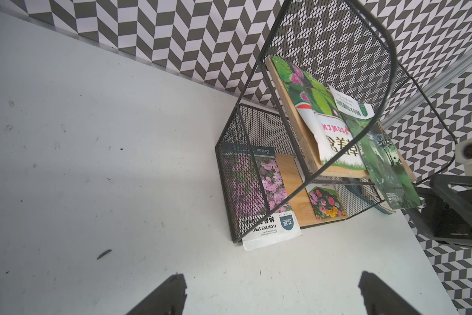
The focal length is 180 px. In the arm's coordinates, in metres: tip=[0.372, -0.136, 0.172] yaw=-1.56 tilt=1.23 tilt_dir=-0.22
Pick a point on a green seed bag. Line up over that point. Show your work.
Green seed bag: at (383, 169)
Going straight down, the gripper lands at: (186, 305)
Error right in the image: about 0.180 m
Error up in the image: about 0.137 m
Image right, in the arm's axes = (cos(yaw), sin(yaw)) = (cos(-1.56), sin(-1.56)) = (0.011, -1.000)
Image up, in the arm's axes = (-sin(yaw), cos(yaw)) = (1.000, 0.011)
Move = error right * image right + error up * image up = 0.180 * (0.011, -1.000) + 0.137 * (1.000, 0.011) = (0.139, -0.178) m
Goal = tip + move = (0.372, -0.136) + (0.139, -0.178) = (0.511, -0.314) m
Distance to move = sqrt(0.139^2 + (-0.178)^2) = 0.226 m
Lined up before the move (within 0.02 m)? 0.226 >= 0.02, so no
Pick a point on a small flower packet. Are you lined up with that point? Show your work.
Small flower packet: at (325, 203)
Going straight down, the gripper lands at: (186, 305)
Error right in the image: about 0.255 m
Error up in the image: about 0.189 m
Image right, in the arm's axes = (cos(yaw), sin(yaw)) = (cos(-1.56), sin(-1.56)) = (0.011, -1.000)
Image up, in the arm's axes = (-sin(yaw), cos(yaw)) = (1.000, 0.011)
Move = error right * image right + error up * image up = 0.255 * (0.011, -1.000) + 0.189 * (1.000, 0.011) = (0.192, -0.253) m
Goal = tip + move = (0.372, -0.136) + (0.192, -0.253) = (0.564, -0.389) m
Distance to move = sqrt(0.192^2 + (-0.253)^2) = 0.318 m
Lined up (within 0.02 m)? 0.318 >= 0.02, so no
